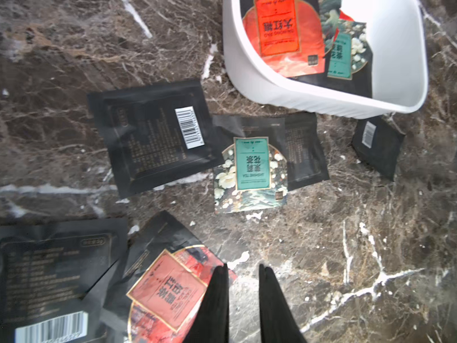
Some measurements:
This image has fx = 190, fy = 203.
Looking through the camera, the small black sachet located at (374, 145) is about 27.3 cm away.
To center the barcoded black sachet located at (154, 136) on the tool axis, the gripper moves 7.8 cm to the left and 3.7 cm up.
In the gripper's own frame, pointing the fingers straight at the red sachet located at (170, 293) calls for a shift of 6.4 cm to the left and 6.7 cm down.
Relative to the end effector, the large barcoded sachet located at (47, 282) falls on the left.
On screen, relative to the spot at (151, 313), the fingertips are higher.
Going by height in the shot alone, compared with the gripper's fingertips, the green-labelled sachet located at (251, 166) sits higher.
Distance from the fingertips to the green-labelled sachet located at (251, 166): 10.9 cm.
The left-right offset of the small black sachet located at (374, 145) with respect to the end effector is 17.8 cm to the right.
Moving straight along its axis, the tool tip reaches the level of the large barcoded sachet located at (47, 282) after 1.8 cm.
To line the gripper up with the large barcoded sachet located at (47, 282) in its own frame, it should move 13.2 cm to the left and 3.2 cm down.
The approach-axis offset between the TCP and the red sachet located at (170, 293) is 3.2 cm.
